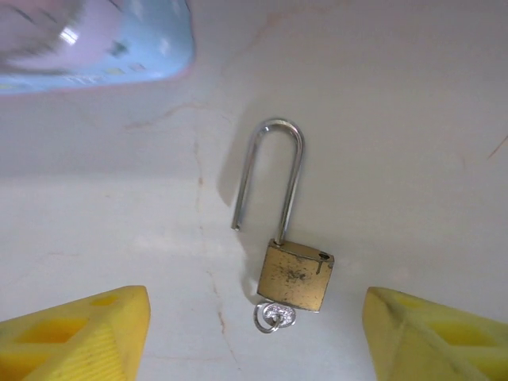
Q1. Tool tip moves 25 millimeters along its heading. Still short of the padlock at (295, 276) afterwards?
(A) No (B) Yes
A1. B

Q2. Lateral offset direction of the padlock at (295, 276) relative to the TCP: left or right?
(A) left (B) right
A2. B

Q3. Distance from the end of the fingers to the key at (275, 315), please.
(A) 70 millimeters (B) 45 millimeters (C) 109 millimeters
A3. A

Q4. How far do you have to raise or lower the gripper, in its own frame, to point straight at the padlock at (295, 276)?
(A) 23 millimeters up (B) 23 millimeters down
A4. B

